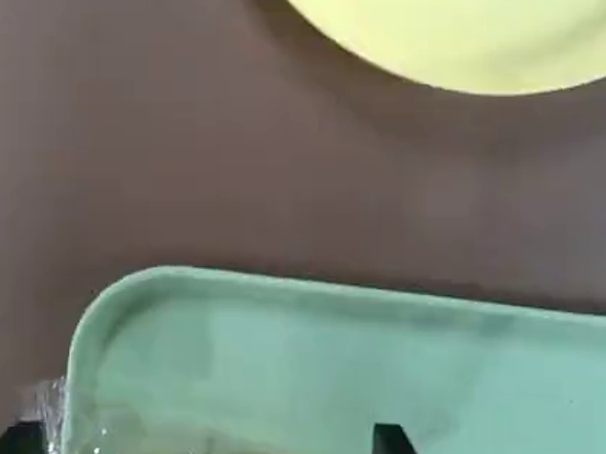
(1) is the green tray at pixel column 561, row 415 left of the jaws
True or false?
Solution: False
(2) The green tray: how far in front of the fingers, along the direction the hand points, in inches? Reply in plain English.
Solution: Ignoring sideways offset, the green tray is ahead of the fingertips along the approach axis by 1.8 inches.
